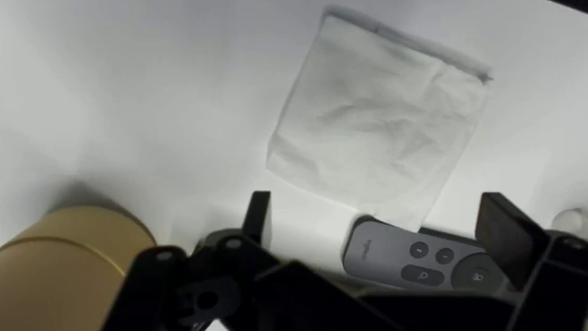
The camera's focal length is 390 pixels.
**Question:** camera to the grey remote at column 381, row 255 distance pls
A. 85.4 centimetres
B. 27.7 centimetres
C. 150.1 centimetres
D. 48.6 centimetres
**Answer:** B

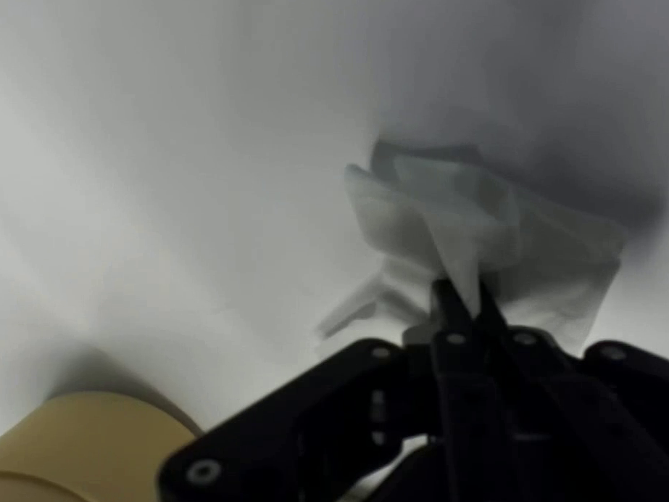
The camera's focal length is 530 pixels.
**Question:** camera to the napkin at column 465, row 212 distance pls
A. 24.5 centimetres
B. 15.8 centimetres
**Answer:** B

